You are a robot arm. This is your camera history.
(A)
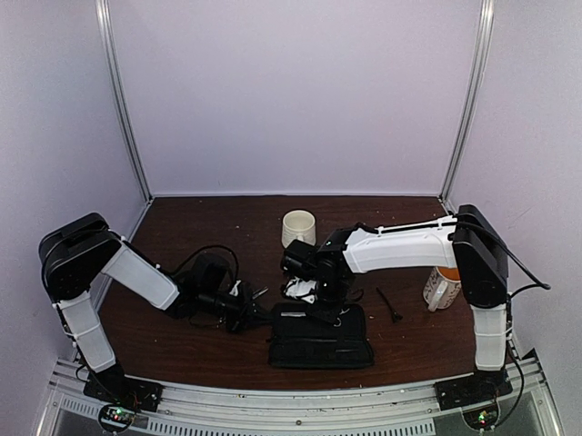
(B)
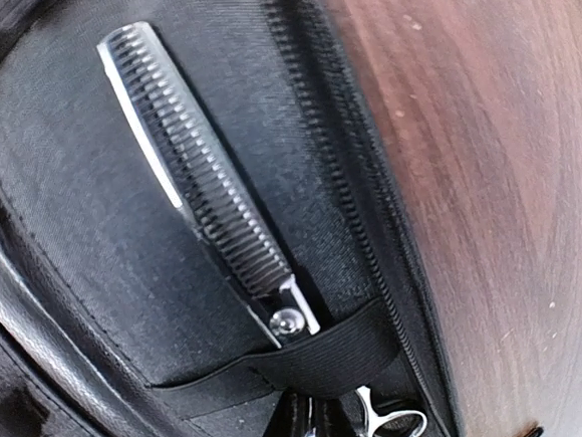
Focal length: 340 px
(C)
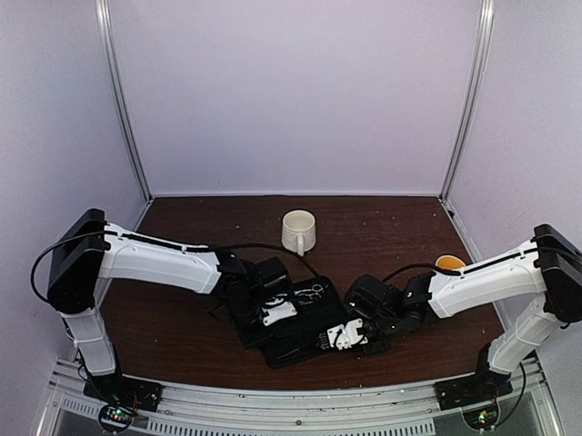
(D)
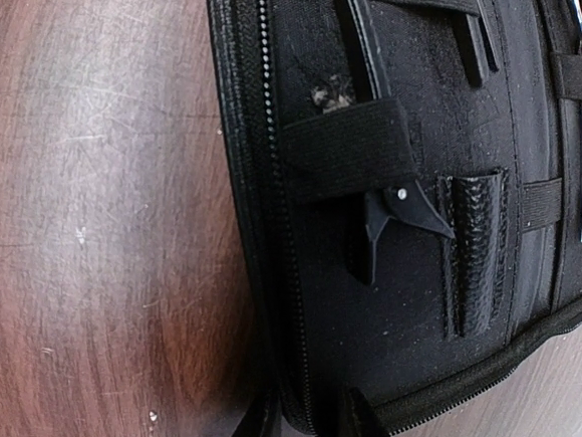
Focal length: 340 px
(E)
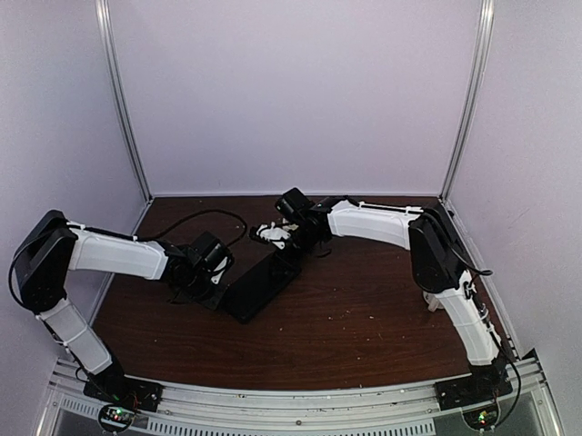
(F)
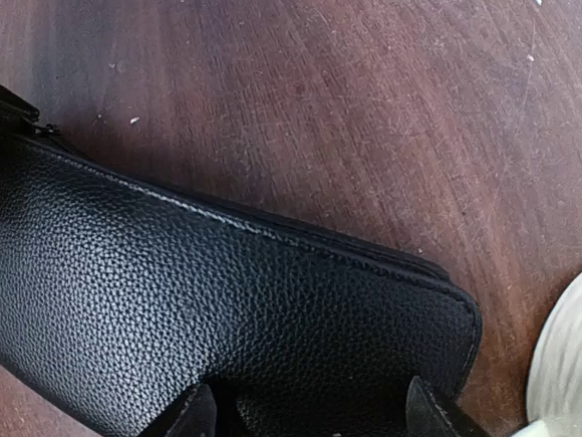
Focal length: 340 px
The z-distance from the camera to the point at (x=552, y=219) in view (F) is 12 centimetres.
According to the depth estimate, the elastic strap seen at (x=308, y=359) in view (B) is 9 centimetres from the camera.
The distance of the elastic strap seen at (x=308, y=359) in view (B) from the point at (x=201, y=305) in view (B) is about 3 centimetres.
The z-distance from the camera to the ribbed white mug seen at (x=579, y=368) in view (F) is 8 centimetres.
